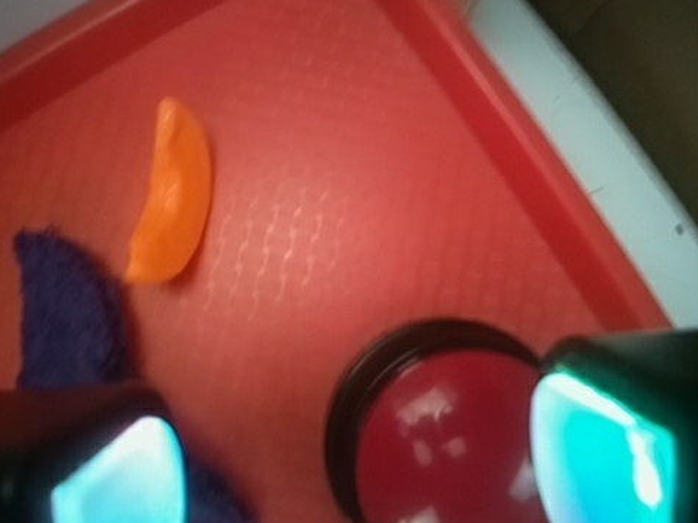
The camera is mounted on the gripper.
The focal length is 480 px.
3D dist point x=306, y=500 to point x=487, y=42 = 0.19 m.
3D dist point x=207, y=25 to point x=252, y=509 = 0.18 m.
3D dist point x=564, y=16 to point x=472, y=341 = 0.15 m.
viewer distance to point x=306, y=500 = 0.17 m.
distance camera to point x=564, y=16 = 0.20 m.
